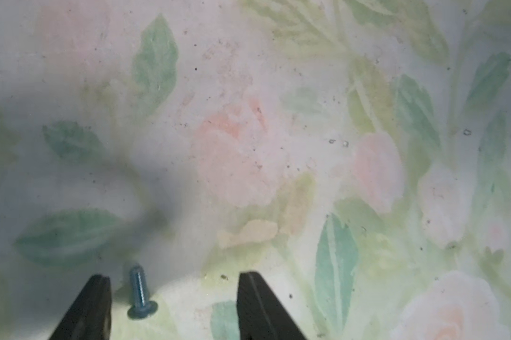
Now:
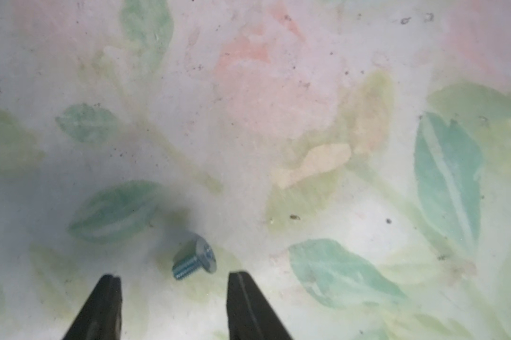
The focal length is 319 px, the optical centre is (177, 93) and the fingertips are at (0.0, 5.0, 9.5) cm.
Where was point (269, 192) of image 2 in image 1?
[210, 250]
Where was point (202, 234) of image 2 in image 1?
[144, 276]
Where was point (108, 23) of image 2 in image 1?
[122, 60]
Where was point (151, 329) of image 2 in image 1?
out of view
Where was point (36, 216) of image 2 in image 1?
out of view
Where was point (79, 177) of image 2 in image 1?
[45, 191]
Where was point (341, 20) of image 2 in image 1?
[293, 125]
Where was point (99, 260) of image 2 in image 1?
[35, 283]
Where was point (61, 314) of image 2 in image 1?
out of view
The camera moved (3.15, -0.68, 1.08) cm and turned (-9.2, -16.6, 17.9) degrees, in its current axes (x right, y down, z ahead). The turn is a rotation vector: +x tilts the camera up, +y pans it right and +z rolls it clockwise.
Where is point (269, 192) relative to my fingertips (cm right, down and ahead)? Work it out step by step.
Same point in image 1: (210, 250)
Lens distortion: small
Without the rotation = (210, 250) rotated by (9.2, 16.6, -17.9) degrees = (345, 170)
Disparity in x = 345 - 269 = 76 px
Pixels from centre = 345 - 177 = 168 px
Depth = (focal length · move right - pixels from centre · move ahead) / disparity = (319 · 3.15 - 168 · 1.08) / 76 = (1004.85 - 181.44) / 76 = 823.41 / 76 = 10.8 cm
Right of the camera ≈ 3.1 cm
Down from the camera ≈ 3.1 cm
From the fingertips = (right, down, depth) - fingertips = (3.1, 3.1, 10.8) - (0.0, 5.0, 9.5) = (3.1, -1.9, 1.3) cm
Between the fingers? no
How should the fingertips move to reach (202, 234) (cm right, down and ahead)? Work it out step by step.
Same point in image 1: (144, 276)
Lens distortion: small
Without the rotation = (144, 276) rotated by (9.2, 16.6, -17.9) degrees = (283, 206)
Disparity in x = 283 - 202 = 81 px
Pixels from centre = 283 - 177 = 106 px
Depth = (focal length · move right - pixels from centre · move ahead) / disparity = (319 · 3.15 - 106 · 1.08) / 81 = (1004.85 - 114.48) / 81 = 890.37 / 81 = 11.0 cm
Right of the camera ≈ 0.9 cm
Down from the camera ≈ 4.5 cm
From the fingertips = (right, down, depth) - fingertips = (0.9, 4.5, 11.0) - (0.0, 5.0, 9.5) = (0.9, -0.5, 1.5) cm
Between the fingers? maybe
